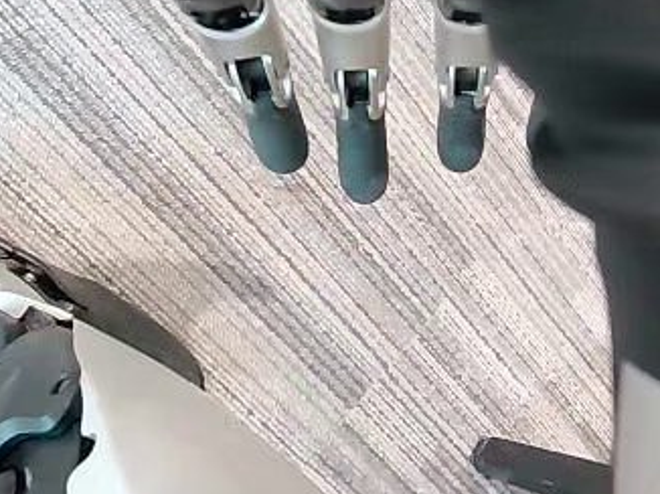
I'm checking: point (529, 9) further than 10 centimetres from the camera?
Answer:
no
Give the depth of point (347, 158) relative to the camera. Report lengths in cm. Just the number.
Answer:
17.4
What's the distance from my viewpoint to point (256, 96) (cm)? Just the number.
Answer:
15.6
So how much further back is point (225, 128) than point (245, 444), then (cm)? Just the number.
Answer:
38.5
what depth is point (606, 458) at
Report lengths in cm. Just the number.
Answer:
52.1
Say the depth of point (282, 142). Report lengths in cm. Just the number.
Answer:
17.3
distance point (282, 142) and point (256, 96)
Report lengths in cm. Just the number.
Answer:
2.0
